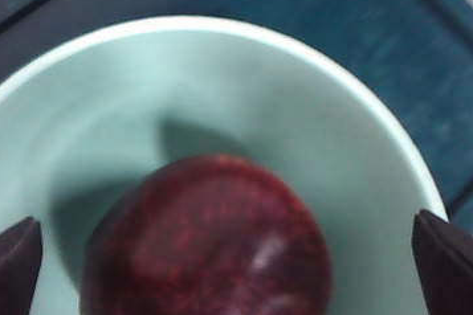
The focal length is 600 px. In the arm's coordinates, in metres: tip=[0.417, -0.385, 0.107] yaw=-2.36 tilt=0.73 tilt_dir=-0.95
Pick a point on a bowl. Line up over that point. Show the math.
Bowl: at (138, 95)
Going straight down, the gripper lands at: (225, 239)
Error right in the picture ~ -0.021 m
Error up in the picture ~ 0.042 m
Picture right, in the arm's axes = (cos(yaw), sin(yaw)) = (cos(-2.36), sin(-2.36)) = (-0.710, -0.704)
Picture up, in the arm's axes = (-sin(yaw), cos(yaw)) = (0.704, -0.710)
Move = error right * picture right + error up * picture up = -0.021 * (-0.710, -0.704) + 0.042 * (0.704, -0.710) = (0.044, -0.015) m
Target = tip + move = (0.417, -0.385) + (0.044, -0.015) = (0.461, -0.400) m
Length of the move = sqrt(0.044**2 + (-0.015)**2) = 0.046 m
Lined up to begin with (within 0.02 m)? 0.046 >= 0.02, so no
